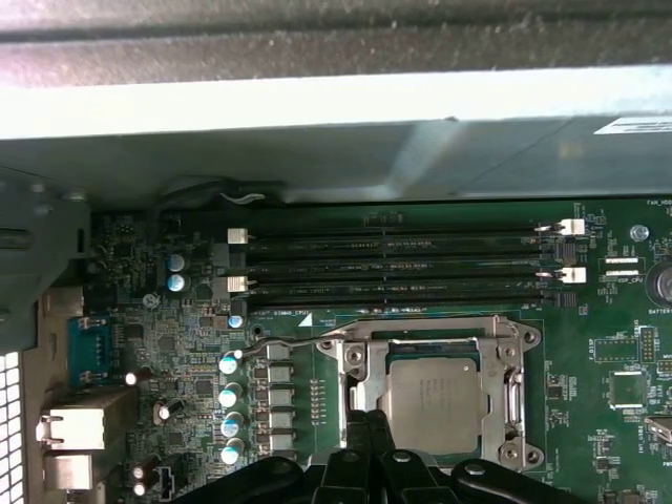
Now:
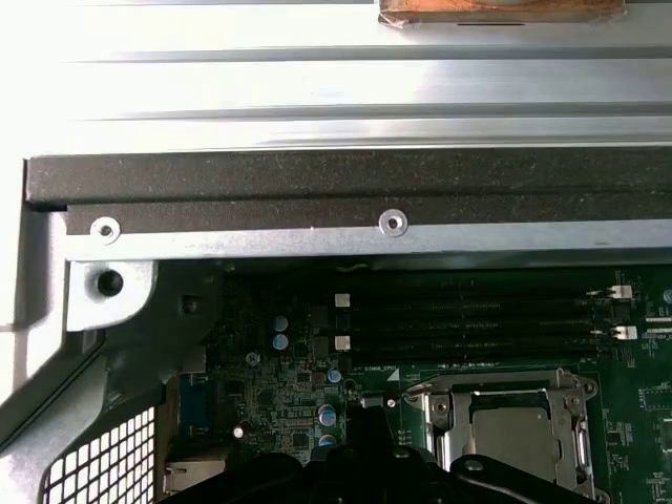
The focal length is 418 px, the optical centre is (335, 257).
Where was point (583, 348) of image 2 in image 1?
[526, 292]
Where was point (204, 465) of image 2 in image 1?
[83, 413]
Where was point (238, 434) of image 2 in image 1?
[130, 379]
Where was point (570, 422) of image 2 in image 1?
[503, 375]
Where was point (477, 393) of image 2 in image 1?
[396, 341]
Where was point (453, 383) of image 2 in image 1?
[372, 330]
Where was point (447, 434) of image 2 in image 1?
[362, 385]
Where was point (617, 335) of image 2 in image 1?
[563, 278]
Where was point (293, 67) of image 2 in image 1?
out of view
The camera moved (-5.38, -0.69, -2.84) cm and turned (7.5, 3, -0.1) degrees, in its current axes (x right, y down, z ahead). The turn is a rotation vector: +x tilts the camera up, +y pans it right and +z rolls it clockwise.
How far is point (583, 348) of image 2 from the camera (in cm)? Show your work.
Same point in image 1: (526, 292)
Lens distortion: small
Without the rotation = (526, 292) rotated by (-7.5, -3, 0.1) degrees = (503, 347)
Parallax in x = 503 - 583 = -80 px
Pixels from centre = 503 - 335 = 168 px
Depth = (focal length * move right - pixels from centre * move ahead) / parallax = (418 * (-5.38) - 168 * (-2.84)) / (-80) = (-2248.84 - (-477.12)) / (-80) = -1771.72 / (-80) = 22.1 cm
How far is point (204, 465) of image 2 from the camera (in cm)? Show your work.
Same point in image 1: (83, 413)
Lens distortion: small
Without the rotation = (83, 413) rotated by (-7.5, -3, 0.1) degrees = (35, 485)
Parallax in x = 35 - 204 = -169 px
Pixels from centre = 35 - 335 = -300 px
Depth = (focal length * move right - pixels from centre * move ahead) / parallax = (418 * (-5.38) - (-300) * (-2.84)) / (-169) = (-2248.84 - 852) / (-169) = -3100.84 / (-169) = 18.3 cm
